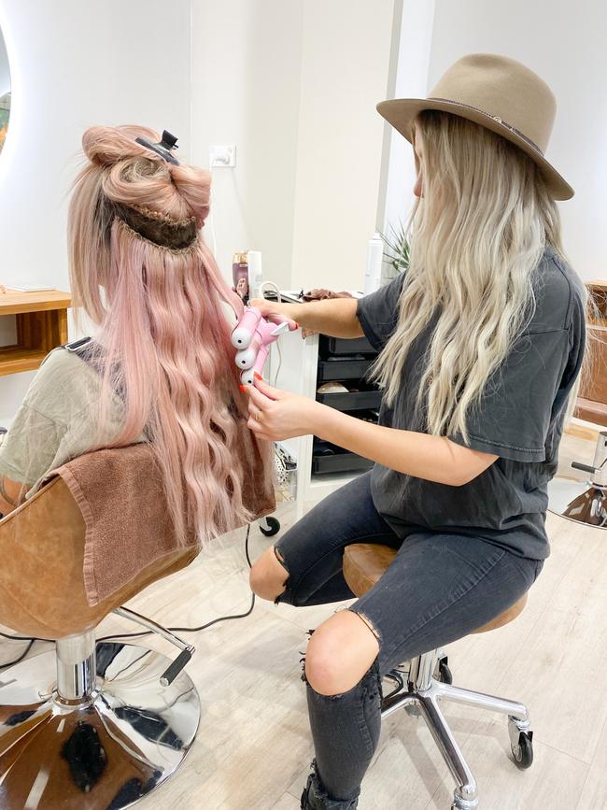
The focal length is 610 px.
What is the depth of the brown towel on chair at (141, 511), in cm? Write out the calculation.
Edges: (85, 531), (273, 472)
Real size ≈ 28.9 cm
Apparent size = sqrt((273 - 85)^2 + (531 - 472)^2) = 197 px
Depth = focal length * real size / apparent size = 610 * 28.9 / 197 = 89.5 cm
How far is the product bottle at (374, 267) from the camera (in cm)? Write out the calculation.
Edges: (376, 232), (371, 293)
Real size ≈ 20.8 cm
Apparent size = sqrt((376 - 371)^2 + (293 - 232)^2) = 61 px
Depth = focal length * real size / apparent size = 610 * 20.8 / 61 = 208.0 cm
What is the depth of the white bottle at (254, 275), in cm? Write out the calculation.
Edges: (254, 250), (256, 298)
Real size ≈ 15.9 cm
Apparent size = sqrt((256 - 254)^2 + (298 - 250)^2) = 48 px
Depth = focal length * real size / apparent size = 610 * 15.9 / 48 = 202.1 cm
